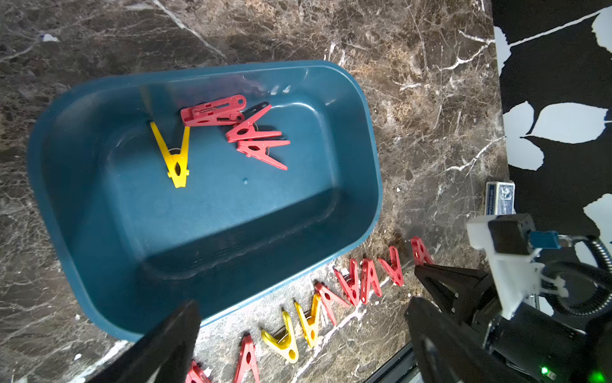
What distance is the storage box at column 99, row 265 from the robot's fingertips?
a) 214 millimetres
b) 144 millimetres
b
